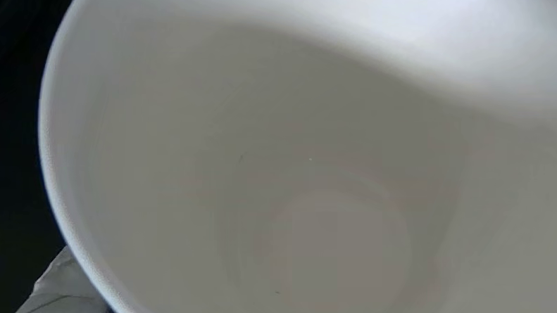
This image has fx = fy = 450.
If I'm looking through this camera, how far away is the point at x=8, y=236? In cm, please. -> 15.0
Is the point at x=0, y=264 farther from the camera than the point at x=11, y=82? Reply YES or NO. -> NO
Estimate depth: the point at x=1, y=181. In cm, please. -> 15.7
